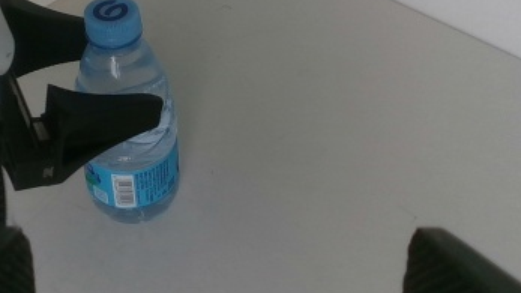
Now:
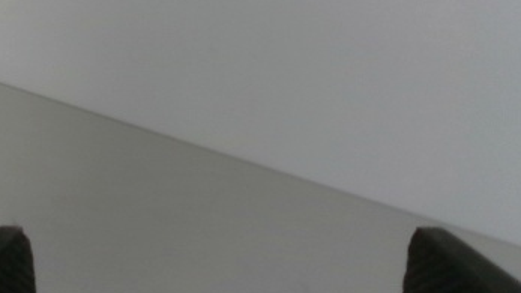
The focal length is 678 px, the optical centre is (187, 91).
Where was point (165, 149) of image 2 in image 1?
[420, 22]
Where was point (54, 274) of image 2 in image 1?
[302, 143]
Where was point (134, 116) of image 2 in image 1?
out of view
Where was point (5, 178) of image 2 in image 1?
[252, 36]
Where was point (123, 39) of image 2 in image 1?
out of view
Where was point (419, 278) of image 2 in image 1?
on the gripper
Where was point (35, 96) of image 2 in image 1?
out of view
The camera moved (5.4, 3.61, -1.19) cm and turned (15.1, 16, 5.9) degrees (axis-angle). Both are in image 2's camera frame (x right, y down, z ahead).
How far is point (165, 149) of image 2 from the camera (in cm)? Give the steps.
Match in image 1: (420, 22)
Lens distortion: small
With the camera's turn undone = (420, 22) rotated by (-15.1, -16, -5.9) degrees = (223, 189)
Parallax in x = 223 - 165 = 58 px
Pixels from centre = 223 - 187 = 36 px
Depth = (focal length × move right - pixels from centre × move ahead) / parallax = (678 × 5.4 - 36 × (-1.19)) / 58 = (3661.2 - (-42.84)) / 58 = 3704.04 / 58 = 63.9 cm
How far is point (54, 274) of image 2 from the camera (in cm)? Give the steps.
Match in image 1: (302, 143)
Lens distortion: small
With the camera's turn undone = (302, 143) rotated by (-15.1, -16, -5.9) degrees = (126, 327)
Parallax in x = 126 - 54 = 72 px
Pixels from centre = 126 - 187 = -61 px
Depth = (focal length × move right - pixels from centre × move ahead) / parallax = (678 × 5.4 - (-61) × (-1.19)) / 72 = (3661.2 - 72.59) / 72 = 3588.61 / 72 = 49.8 cm
